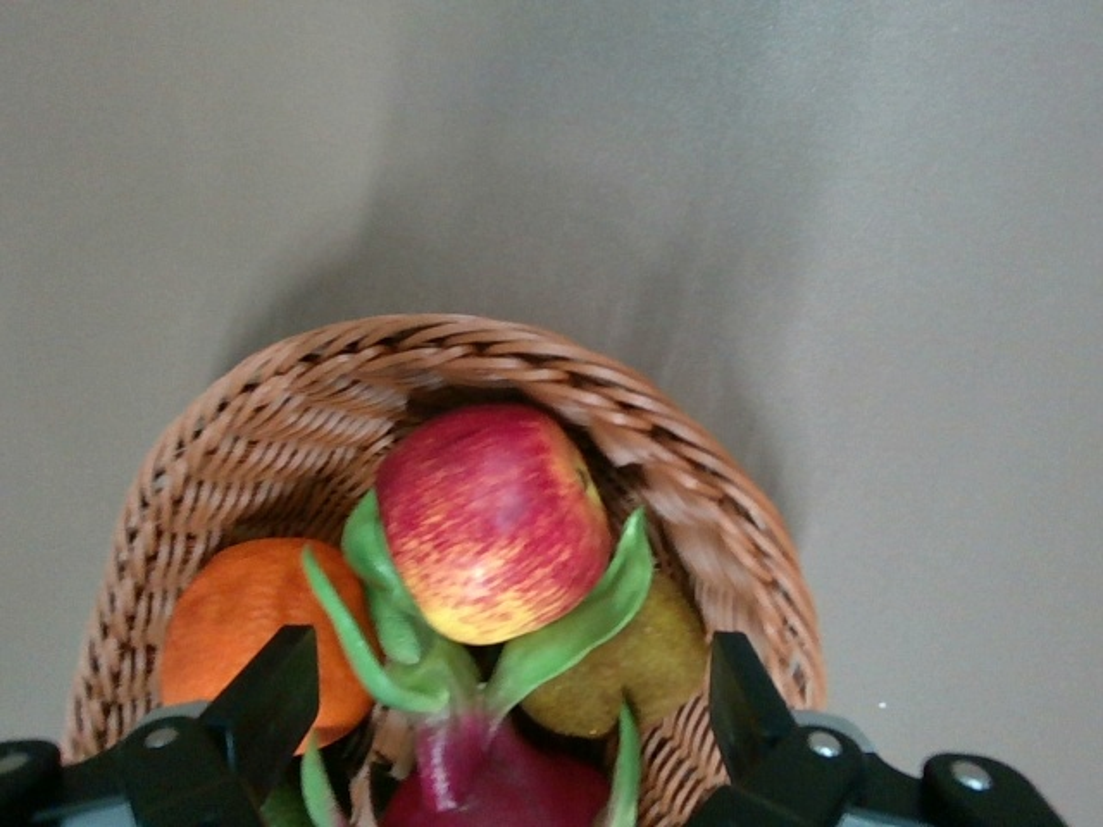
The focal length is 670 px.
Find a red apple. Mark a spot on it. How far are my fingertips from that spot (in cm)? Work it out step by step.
Where the fingertips would meet: pixel (514, 674), depth ≈ 16.4 cm
Red apple: pixel (495, 526), depth ≈ 18.3 cm
Ahead = object depth - fingertip depth = 18.3 - 16.4 = 1.9 cm
Right of the fingertips ≈ -0.6 cm
Down from the fingertips ≈ -3.4 cm
Straight-line distance = √(ahead² + right² + down²) = √(1.9² + (-0.6)² + (-3.4)²) = 3.9 cm
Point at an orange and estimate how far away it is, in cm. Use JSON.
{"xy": [250, 590], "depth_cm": 21.7}
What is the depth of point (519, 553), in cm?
18.4
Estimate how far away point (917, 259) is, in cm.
23.5
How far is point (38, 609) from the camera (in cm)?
31.2
